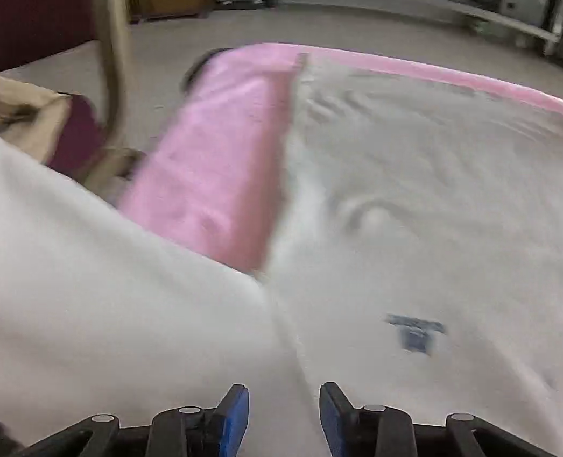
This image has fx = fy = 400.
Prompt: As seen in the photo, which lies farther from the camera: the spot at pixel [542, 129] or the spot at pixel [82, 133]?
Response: the spot at pixel [542, 129]

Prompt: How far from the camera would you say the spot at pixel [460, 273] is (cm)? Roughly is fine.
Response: 24 centimeters

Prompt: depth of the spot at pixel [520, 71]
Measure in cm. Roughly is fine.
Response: 166 centimeters

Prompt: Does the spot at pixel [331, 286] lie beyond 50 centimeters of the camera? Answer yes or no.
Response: no

